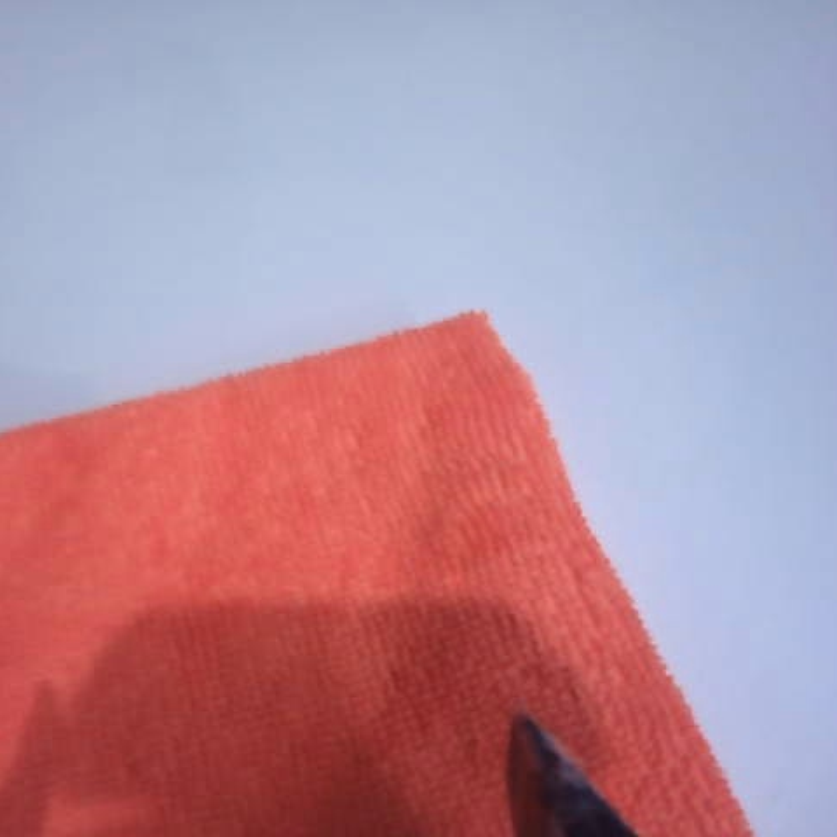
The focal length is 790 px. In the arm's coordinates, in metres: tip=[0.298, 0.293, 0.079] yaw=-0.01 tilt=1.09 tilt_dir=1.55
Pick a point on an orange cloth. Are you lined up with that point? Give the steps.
Orange cloth: pixel (251, 612)
Going straight down, the gripper lands at: (253, 764)
Error right in the image ≈ -0.001 m
Error up in the image ≈ 0.024 m
Image right, in the arm's axes = (cos(yaw), sin(yaw)) = (cos(-0.01), sin(-0.01)) = (1.000, -0.010)
Image up, in the arm's axes = (-sin(yaw), cos(yaw)) = (0.010, 1.000)
Move = error right × image right + error up × image up = -0.001 × (1.000, -0.010) + 0.024 × (0.010, 1.000) = (-0.001, 0.024) m
Goal = tip + move = (0.298, 0.293) + (-0.001, 0.024) = (0.297, 0.317) m
Distance to move = √((-0.001)² + 0.024²) = 0.024 m
Lined up (within 0.02 m)? 0.024 ≥ 0.02, so no
